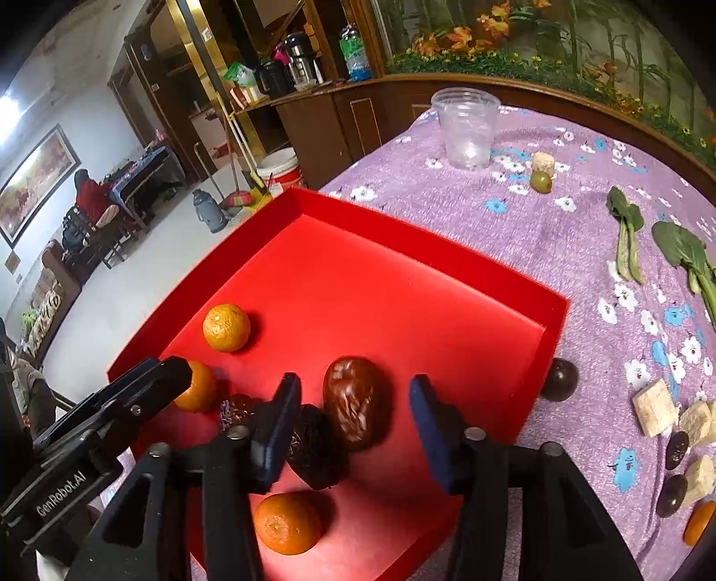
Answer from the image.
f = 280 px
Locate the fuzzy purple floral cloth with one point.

(560, 250)

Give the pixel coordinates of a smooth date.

(357, 402)

